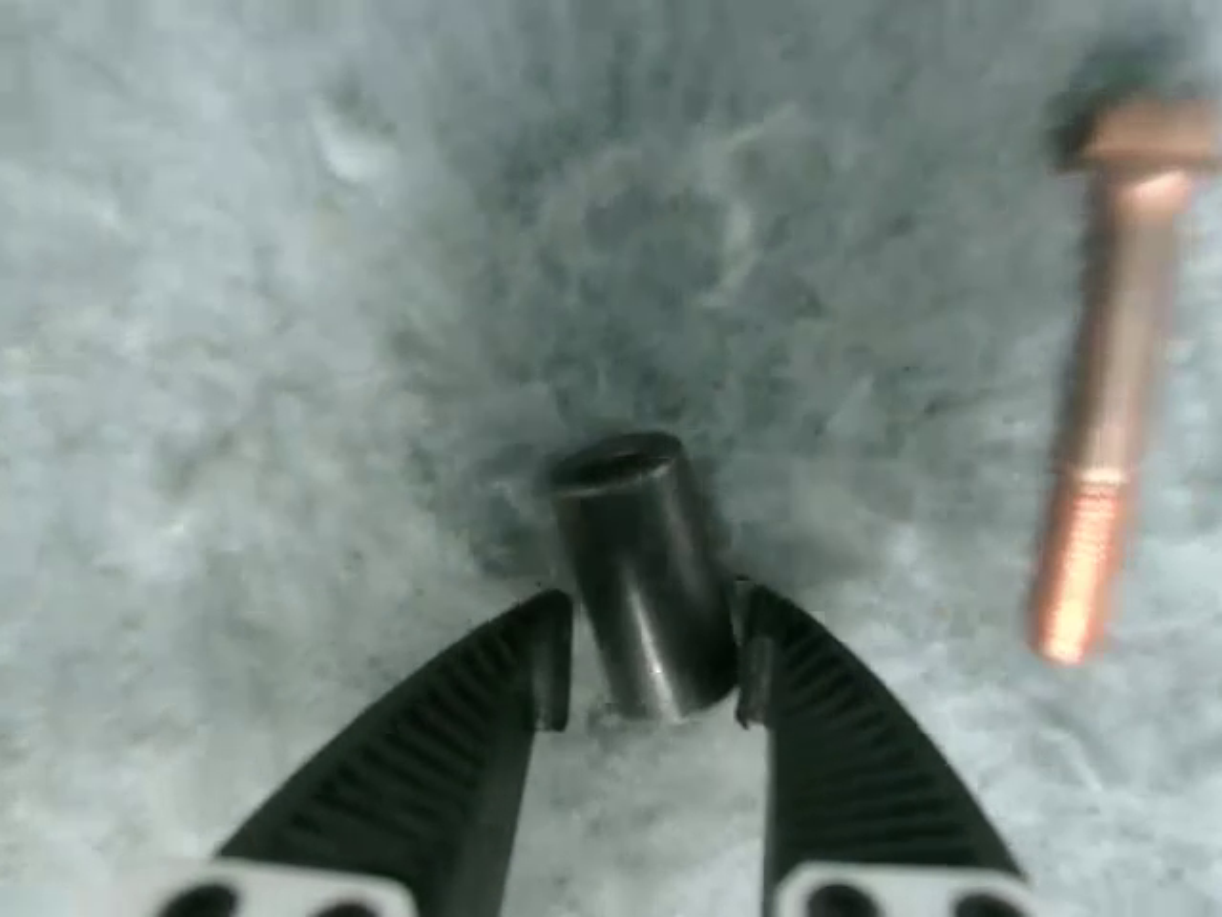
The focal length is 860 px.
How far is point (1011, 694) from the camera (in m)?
0.126
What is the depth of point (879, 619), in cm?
12.3
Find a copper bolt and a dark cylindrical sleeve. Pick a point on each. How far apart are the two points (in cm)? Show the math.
Copper bolt: pixel (1108, 383), depth: about 11.0 cm
Dark cylindrical sleeve: pixel (640, 554), depth: about 10.3 cm
Offset in the image plane: about 6.3 cm
Depth offset = 11.0 - 10.3 = 0.7 cm
Straight-line distance = sqrt(offset in the image plane^2 + depth offset^2) = sqrt(6.3^2 + 0.7^2) = 6.3 cm
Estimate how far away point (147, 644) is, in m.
0.123
